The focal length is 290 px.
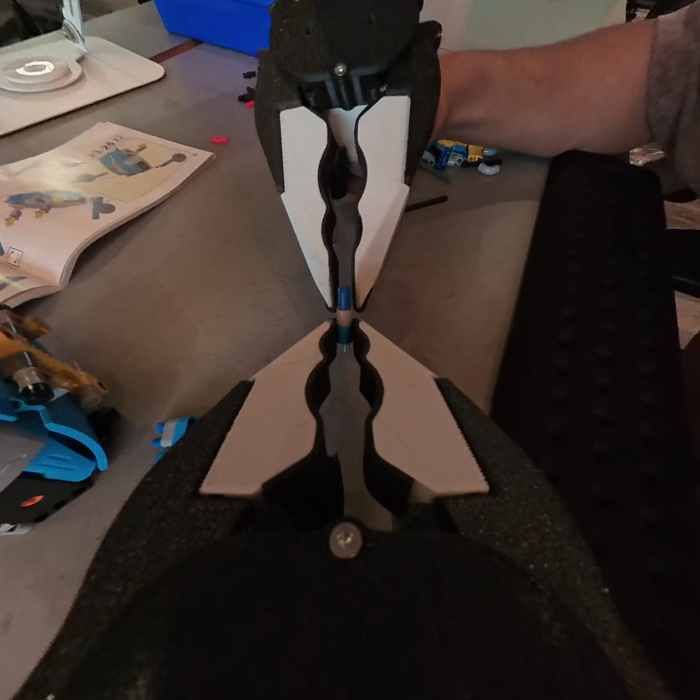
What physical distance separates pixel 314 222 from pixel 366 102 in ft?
0.23

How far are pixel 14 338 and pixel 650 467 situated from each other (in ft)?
0.93

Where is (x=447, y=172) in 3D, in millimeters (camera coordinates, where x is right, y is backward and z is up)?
(101, -304, 184)

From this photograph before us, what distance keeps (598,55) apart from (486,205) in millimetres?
137

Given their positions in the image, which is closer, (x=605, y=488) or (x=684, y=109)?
(x=605, y=488)

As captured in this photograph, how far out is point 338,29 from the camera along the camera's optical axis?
138 millimetres

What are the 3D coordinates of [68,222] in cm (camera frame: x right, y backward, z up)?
(-20.6, -21.5, 9.3)

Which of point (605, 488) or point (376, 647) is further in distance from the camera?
point (605, 488)

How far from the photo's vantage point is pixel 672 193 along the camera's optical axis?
374 millimetres

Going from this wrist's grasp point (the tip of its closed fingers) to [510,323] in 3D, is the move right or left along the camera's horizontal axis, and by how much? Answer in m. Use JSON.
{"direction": "right", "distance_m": 0.118}

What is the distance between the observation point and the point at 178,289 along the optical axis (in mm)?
211

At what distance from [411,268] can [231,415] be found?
7.62 inches

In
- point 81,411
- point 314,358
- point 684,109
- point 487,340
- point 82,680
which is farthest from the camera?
point 684,109

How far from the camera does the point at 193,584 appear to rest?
1.81 inches

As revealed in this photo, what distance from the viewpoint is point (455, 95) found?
23.8 centimetres

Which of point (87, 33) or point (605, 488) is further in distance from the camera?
point (87, 33)

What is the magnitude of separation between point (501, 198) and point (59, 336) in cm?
37.4

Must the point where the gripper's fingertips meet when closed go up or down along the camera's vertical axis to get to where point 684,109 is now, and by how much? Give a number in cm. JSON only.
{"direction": "up", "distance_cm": 18.2}

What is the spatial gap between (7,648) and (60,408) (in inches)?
3.97

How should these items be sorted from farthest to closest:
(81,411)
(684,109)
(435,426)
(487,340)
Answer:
(684,109) > (487,340) > (81,411) > (435,426)

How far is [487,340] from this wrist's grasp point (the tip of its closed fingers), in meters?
0.11

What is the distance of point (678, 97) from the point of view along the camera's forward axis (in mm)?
242

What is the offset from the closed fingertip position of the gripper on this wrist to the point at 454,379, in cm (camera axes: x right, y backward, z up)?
(6.7, -3.8, -3.3)

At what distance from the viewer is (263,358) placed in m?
0.19

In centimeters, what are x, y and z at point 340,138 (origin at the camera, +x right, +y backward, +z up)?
(-0.5, -17.1, 12.3)

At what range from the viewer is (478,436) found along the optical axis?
7.6cm

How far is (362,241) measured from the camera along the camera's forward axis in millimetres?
146
